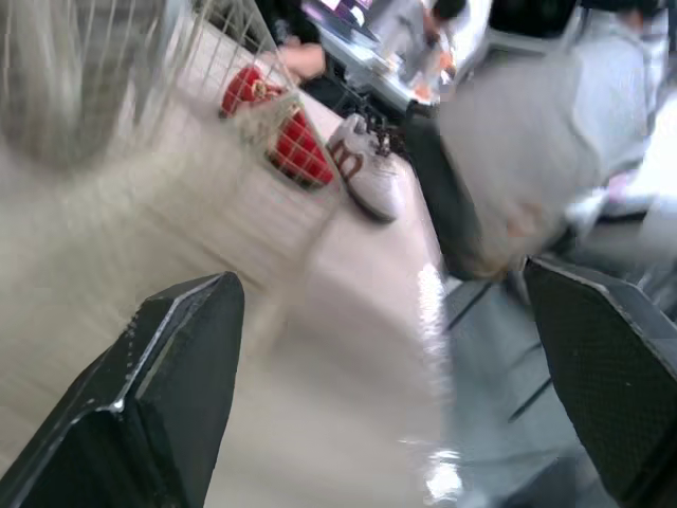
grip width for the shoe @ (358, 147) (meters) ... 0.07
